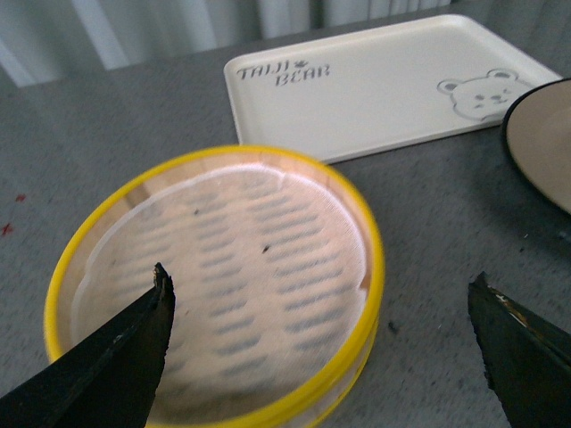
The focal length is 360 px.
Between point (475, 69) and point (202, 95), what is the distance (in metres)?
0.374

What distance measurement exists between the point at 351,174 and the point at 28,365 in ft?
1.048

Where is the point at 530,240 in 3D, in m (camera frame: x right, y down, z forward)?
(0.205, 0.018, 0.295)

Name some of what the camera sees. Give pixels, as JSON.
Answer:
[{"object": "cream tray", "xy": [374, 89]}]

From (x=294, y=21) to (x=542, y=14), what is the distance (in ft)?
1.283

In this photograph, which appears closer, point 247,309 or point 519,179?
point 247,309

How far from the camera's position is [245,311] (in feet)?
0.802

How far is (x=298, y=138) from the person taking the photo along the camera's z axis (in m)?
0.411

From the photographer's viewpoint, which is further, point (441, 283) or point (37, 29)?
point (37, 29)

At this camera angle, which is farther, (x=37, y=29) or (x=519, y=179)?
(x=37, y=29)

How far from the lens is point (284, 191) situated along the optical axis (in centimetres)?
31.0

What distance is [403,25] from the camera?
56.9cm

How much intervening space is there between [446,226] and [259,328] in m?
0.191

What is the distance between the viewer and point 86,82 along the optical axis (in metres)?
0.579

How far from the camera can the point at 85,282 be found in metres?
0.254

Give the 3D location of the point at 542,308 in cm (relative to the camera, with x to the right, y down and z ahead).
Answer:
(18.7, 6.4, 25.6)

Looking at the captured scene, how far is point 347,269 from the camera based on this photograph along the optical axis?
0.823ft

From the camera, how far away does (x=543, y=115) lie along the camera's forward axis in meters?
0.334
